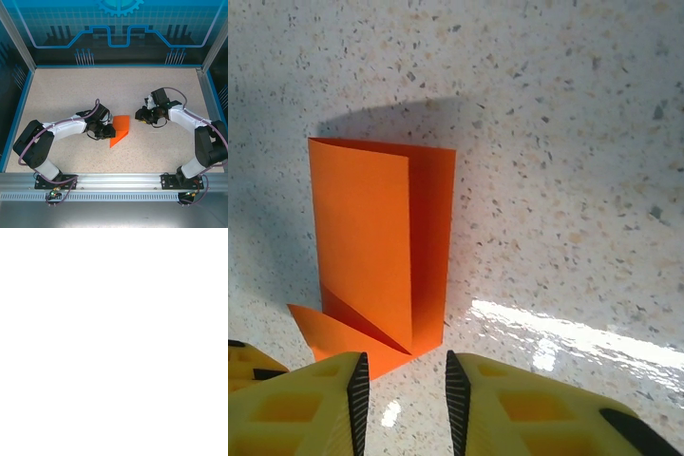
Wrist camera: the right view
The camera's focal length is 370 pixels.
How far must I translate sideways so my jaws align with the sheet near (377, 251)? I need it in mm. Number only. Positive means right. -13
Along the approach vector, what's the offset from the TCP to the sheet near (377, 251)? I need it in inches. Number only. 3.3
